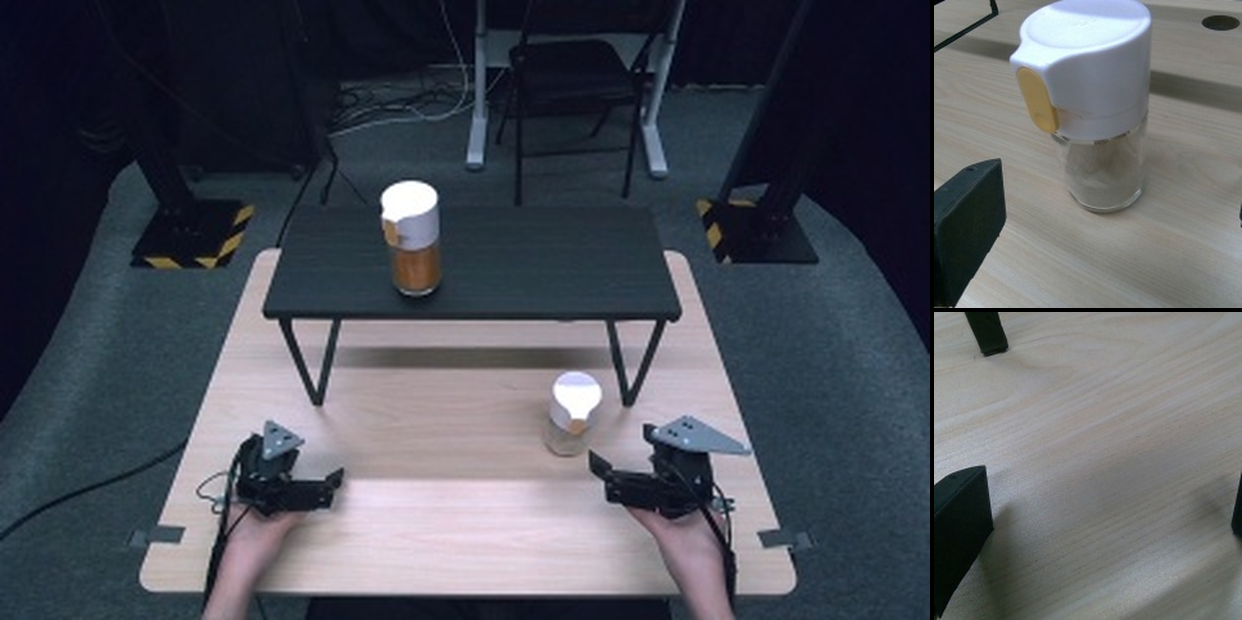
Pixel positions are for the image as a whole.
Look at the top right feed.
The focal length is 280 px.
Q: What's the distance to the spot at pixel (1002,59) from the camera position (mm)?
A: 383 mm.
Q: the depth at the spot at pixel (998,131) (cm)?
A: 27.9 cm.
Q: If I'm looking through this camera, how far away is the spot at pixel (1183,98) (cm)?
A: 28.2 cm.
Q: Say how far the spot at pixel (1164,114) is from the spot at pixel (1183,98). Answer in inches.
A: 1.3 in.
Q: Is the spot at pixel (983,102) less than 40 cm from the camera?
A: Yes.
